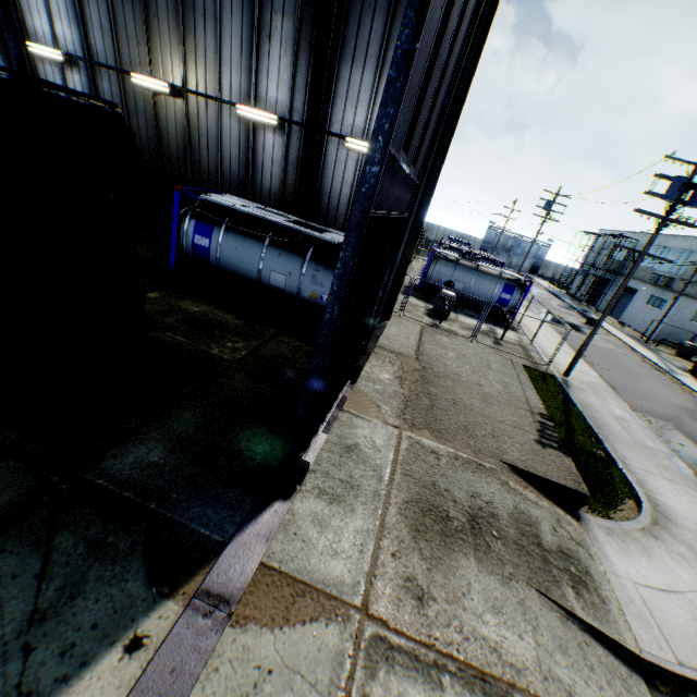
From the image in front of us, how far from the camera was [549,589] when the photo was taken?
555 centimetres

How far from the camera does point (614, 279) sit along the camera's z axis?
44188mm

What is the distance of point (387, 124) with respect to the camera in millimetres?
3562

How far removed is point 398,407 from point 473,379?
429cm

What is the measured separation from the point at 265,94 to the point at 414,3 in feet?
37.8

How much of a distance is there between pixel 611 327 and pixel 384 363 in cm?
3532

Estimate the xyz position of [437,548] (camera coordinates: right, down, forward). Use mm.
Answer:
(1400, 3152, 5496)

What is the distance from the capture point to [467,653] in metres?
4.27

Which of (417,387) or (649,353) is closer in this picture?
(417,387)

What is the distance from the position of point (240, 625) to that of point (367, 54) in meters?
14.3

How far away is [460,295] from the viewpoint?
79.6ft

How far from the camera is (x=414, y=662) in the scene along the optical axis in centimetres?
403

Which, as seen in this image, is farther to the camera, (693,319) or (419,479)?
(693,319)

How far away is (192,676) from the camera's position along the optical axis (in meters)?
3.36

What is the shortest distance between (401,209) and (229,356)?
17.7 feet

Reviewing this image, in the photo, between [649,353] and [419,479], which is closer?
[419,479]

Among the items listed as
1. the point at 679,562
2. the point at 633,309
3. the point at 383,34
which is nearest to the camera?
the point at 679,562

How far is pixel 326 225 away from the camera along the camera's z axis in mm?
14297

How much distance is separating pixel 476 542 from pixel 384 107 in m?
6.37

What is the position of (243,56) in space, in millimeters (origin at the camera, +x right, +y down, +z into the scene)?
(-3612, -10049, 11977)

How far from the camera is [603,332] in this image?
3234cm

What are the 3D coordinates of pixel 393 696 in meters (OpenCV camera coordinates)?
(0.48, 3.69, 3.70)

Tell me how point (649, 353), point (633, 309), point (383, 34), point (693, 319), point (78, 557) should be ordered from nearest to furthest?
point (78, 557), point (383, 34), point (649, 353), point (693, 319), point (633, 309)
